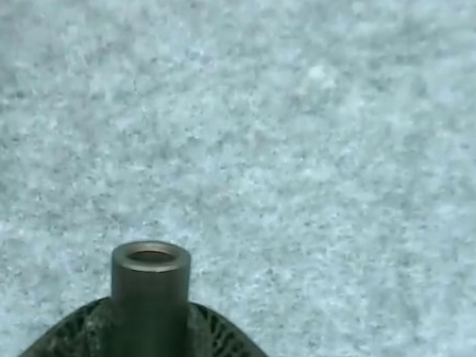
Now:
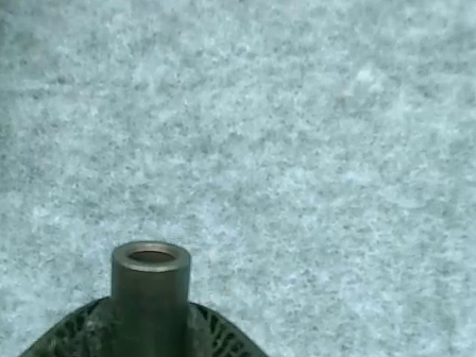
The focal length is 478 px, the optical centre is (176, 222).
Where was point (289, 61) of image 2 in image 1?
[243, 62]
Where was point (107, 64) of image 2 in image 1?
[64, 76]
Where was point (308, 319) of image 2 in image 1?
[273, 317]
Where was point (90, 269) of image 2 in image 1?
[57, 280]
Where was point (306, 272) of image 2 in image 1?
[269, 271]
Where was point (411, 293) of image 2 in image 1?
[374, 286]
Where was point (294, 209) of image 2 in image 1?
[255, 210]
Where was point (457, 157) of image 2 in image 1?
[412, 149]
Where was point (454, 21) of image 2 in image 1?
[403, 15]
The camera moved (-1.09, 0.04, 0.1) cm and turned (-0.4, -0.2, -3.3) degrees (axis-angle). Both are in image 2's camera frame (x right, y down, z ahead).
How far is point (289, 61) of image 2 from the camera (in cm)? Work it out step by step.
Match in image 1: (243, 62)
Lens distortion: small
Without the rotation = (243, 62) rotated by (0.4, 0.2, 3.3) degrees = (254, 62)
Shift in x = 254 − 289 = -35 px
Pixels from centre = 254 − 176 = 78 px
Depth = (focal length × move right − pixels from centre × move ahead) ÷ shift = (478 × (-1.09) − 78 × 0.1) ÷ (-35) = (-521.02 − 7.8) ÷ (-35) = -528.82 ÷ (-35) = 15.1 cm
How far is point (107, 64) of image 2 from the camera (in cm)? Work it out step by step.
Match in image 1: (64, 76)
Lens distortion: small
Without the rotation = (64, 76) rotated by (0.4, 0.2, 3.3) degrees = (74, 66)
Shift in x = 74 − 107 = -33 px
Pixels from centre = 74 − 176 = -102 px
Depth = (focal length × move right − pixels from centre × move ahead) ÷ shift = (478 × (-1.09) − (-102) × 0.1) ÷ (-33) = (-521.02 − (-10.2)) ÷ (-33) = -510.82 ÷ (-33) = 15.5 cm
